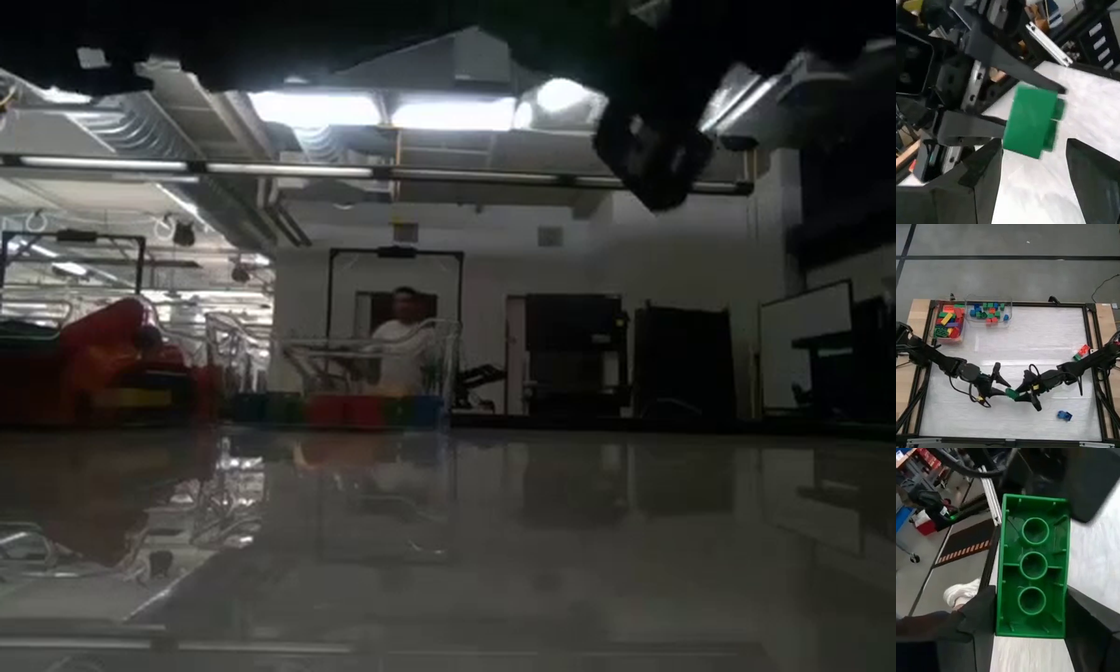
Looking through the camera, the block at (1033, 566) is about 101 millimeters away.
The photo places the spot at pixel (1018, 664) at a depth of 249 millimeters.
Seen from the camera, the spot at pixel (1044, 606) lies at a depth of 93 millimeters.
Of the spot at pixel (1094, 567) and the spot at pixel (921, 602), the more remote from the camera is the spot at pixel (921, 602).
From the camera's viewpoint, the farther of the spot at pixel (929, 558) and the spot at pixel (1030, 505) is the spot at pixel (929, 558).
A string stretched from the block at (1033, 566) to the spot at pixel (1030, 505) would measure 31 millimeters.
